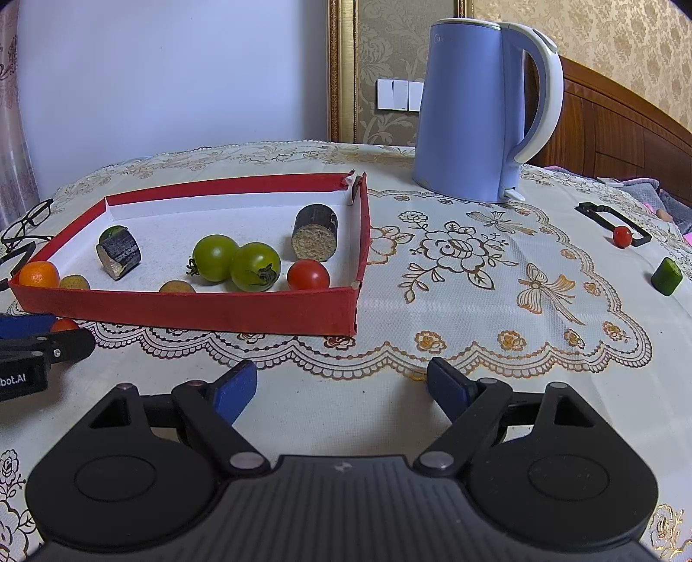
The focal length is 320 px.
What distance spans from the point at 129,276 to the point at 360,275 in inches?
7.79

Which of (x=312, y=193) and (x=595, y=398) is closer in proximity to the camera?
(x=595, y=398)

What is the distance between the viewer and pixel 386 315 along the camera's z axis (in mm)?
198

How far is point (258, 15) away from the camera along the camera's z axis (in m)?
0.663

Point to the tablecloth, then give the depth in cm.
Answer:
(476,302), 20.6 cm

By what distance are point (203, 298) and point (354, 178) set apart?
0.681 ft

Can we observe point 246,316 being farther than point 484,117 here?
No

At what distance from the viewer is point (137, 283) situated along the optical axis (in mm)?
224

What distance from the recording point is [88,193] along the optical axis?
1.538 feet

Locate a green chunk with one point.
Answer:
[667,276]

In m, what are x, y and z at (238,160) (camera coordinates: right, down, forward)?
(-0.171, -0.214, 0.493)

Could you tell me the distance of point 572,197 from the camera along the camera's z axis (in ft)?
1.345

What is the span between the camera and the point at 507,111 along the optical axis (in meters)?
0.292

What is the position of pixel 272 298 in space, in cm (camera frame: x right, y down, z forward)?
(-3.5, 0.5, 16.4)

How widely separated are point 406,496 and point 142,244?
31.6 cm

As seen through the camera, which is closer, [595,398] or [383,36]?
[595,398]

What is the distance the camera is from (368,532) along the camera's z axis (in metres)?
0.039

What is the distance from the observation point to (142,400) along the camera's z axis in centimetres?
8.1

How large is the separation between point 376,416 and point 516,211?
318 millimetres
